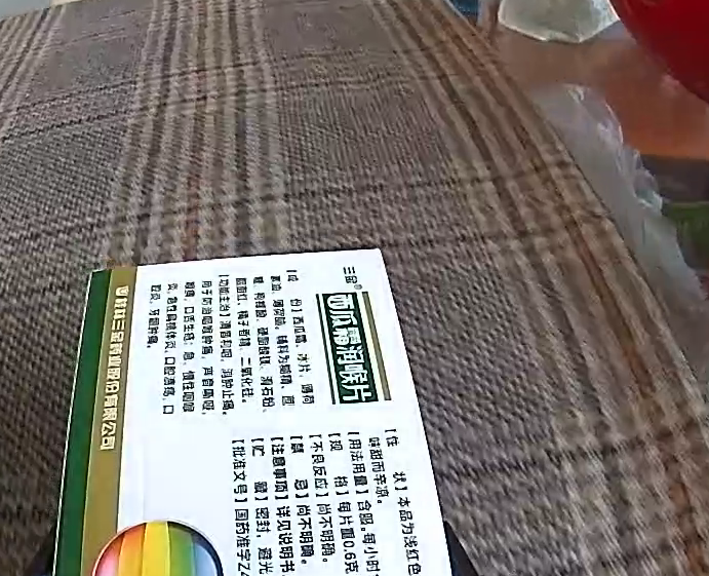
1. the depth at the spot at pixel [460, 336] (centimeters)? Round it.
Approximately 17 centimeters
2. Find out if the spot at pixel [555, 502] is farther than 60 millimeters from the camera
Yep
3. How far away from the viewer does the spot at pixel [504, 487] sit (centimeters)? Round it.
Approximately 14 centimeters
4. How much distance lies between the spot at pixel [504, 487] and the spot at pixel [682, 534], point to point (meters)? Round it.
Approximately 0.05 meters
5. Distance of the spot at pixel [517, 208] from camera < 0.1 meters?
Nope
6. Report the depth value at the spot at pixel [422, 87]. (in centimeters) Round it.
Approximately 26 centimeters
